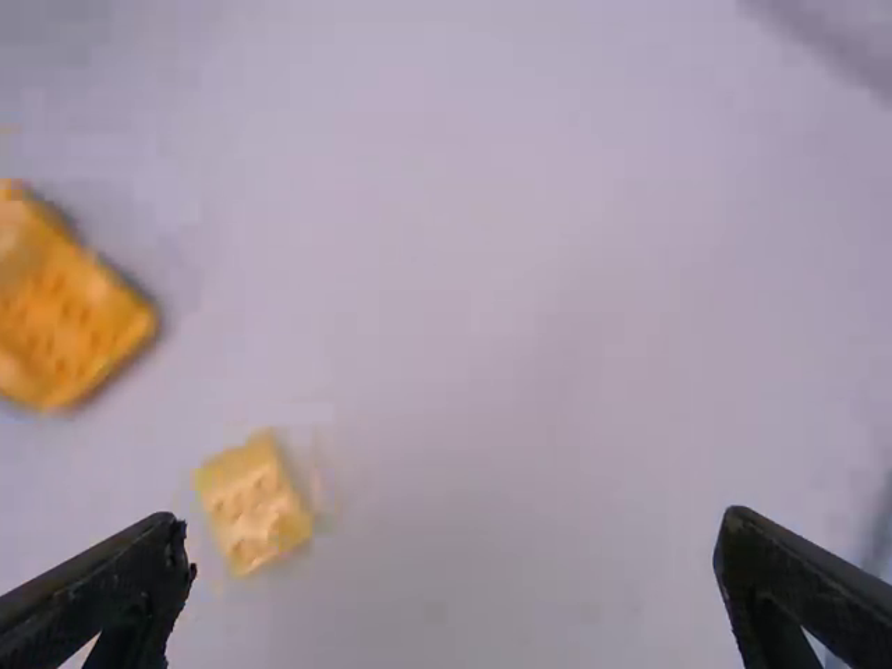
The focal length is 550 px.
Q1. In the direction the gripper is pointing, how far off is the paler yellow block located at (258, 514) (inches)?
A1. 3.1

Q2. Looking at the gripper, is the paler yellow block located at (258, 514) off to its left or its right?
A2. left

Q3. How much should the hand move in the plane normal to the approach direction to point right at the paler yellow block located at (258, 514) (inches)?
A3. 2.7 left, 2.7 down

